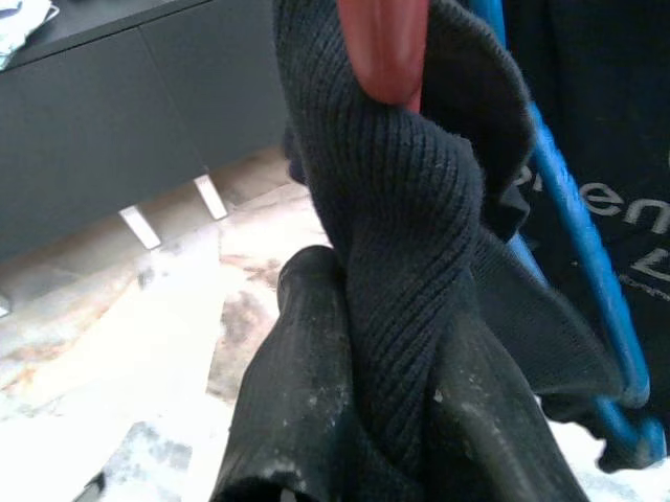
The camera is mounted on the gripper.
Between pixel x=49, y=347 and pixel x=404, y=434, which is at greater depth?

That's pixel x=49, y=347.

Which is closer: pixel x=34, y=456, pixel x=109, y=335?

pixel x=34, y=456

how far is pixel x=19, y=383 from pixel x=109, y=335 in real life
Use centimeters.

About 19.3 cm apart.

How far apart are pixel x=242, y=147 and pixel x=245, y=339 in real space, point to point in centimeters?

I'd say 40.6 cm.

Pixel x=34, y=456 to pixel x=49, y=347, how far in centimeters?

About 23.3 cm apart.

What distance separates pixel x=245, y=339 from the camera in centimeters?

Somewhere near 86.2 cm.

